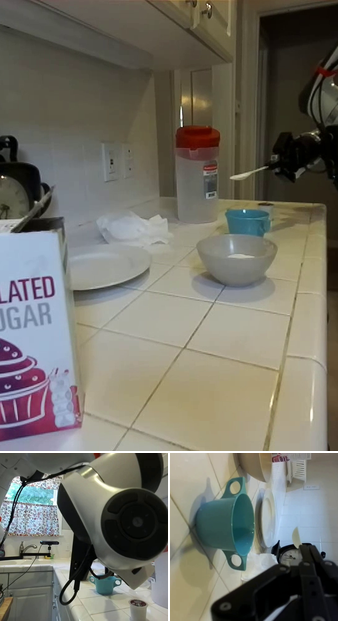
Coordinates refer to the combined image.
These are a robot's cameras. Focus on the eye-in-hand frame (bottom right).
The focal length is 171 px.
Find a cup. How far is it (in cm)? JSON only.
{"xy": [218, 525], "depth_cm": 22.4}
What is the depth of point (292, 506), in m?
1.154
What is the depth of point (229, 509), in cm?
22.4
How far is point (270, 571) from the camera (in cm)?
11.6
